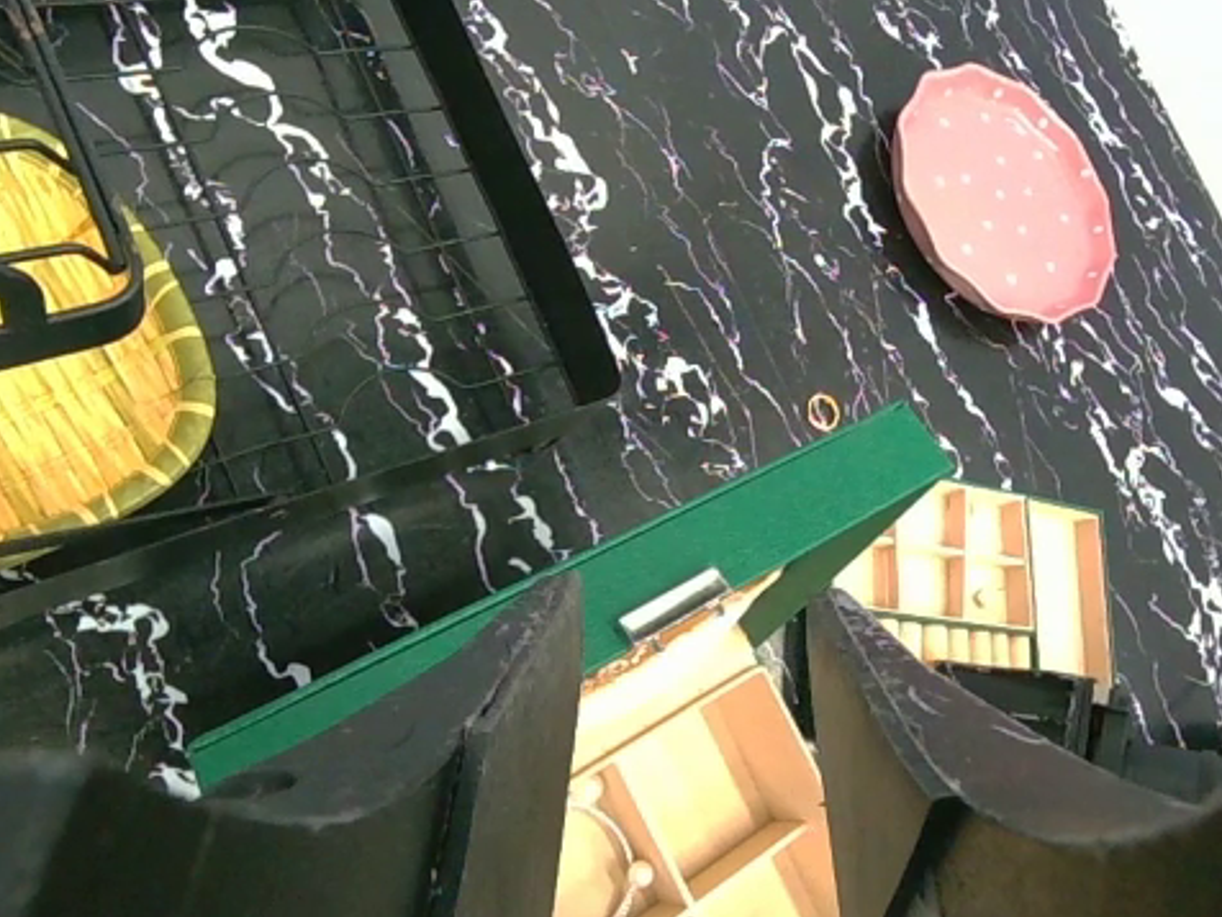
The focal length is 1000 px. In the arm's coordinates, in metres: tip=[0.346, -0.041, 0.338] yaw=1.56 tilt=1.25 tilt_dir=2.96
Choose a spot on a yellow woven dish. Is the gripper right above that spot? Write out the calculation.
Yellow woven dish: at (60, 443)
Going straight down, the gripper lands at: (351, 752)
Error right in the picture ≈ -0.123 m
Error up in the picture ≈ 0.103 m
Picture right, in the arm's axes = (cos(yaw), sin(yaw)) = (cos(1.56), sin(1.56)) = (0.011, 1.000)
Picture up, in the arm's axes = (-sin(yaw), cos(yaw)) = (-1.000, 0.011)
Move = error right × picture right + error up × picture up = -0.123 × (0.011, 1.000) + 0.103 × (-1.000, 0.011) = (-0.104, -0.122) m
New position = tip + move = (0.346, -0.041) + (-0.104, -0.122) = (0.242, -0.163) m
Length of the move = √((-0.104)² + (-0.122)²) = 0.160 m
Lined up (within 0.02 m)? 0.160 ≥ 0.02, so no
